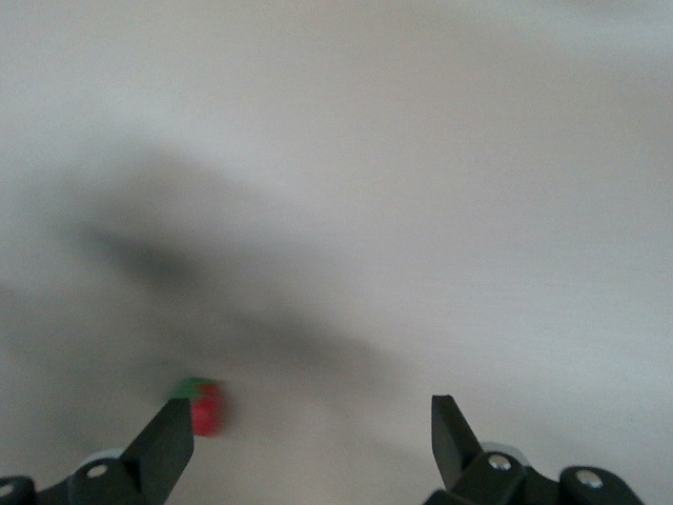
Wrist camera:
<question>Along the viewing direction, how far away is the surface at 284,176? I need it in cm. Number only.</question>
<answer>26.6</answer>
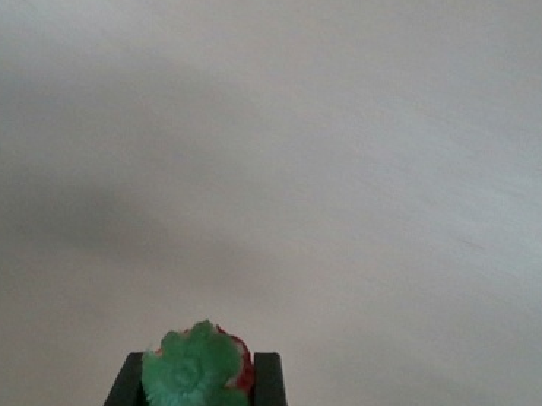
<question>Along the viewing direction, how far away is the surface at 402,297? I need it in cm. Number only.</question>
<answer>27.5</answer>
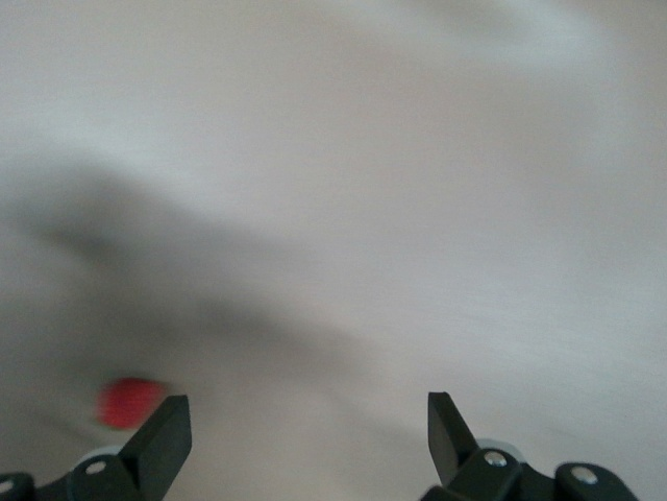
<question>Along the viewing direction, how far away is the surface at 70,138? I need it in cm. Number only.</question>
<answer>28.3</answer>
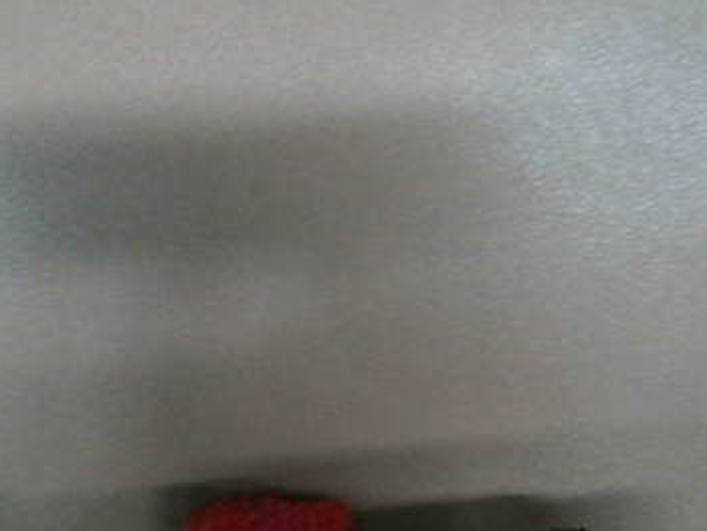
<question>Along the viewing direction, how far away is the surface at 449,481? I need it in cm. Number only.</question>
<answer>15.8</answer>
